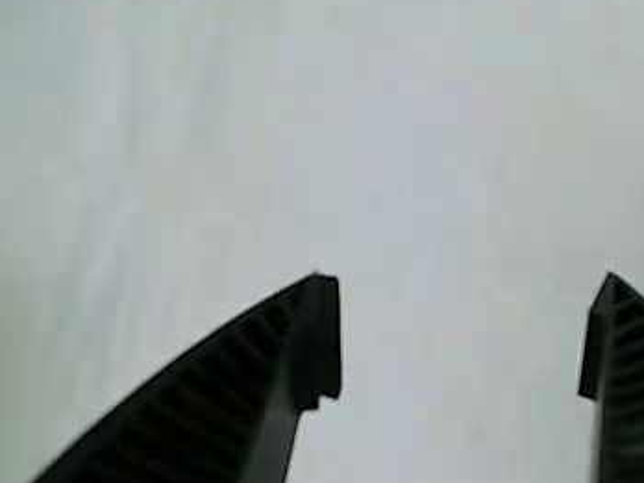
**Question:** Depth of pixel (274, 272) from the viewer (cm)? Round it.
**Answer:** 25 centimetres

**Question:** Which object lies further away from the lens, pixel (609, 198) or pixel (258, 454)?
**Answer:** pixel (609, 198)

**Question:** What's nearer the camera in this picture, pixel (421, 334) or pixel (302, 321)?
**Answer:** pixel (302, 321)

**Question:** What's the distance from my viewpoint to pixel (365, 309) (cm)? Round it.
**Answer:** 26 centimetres

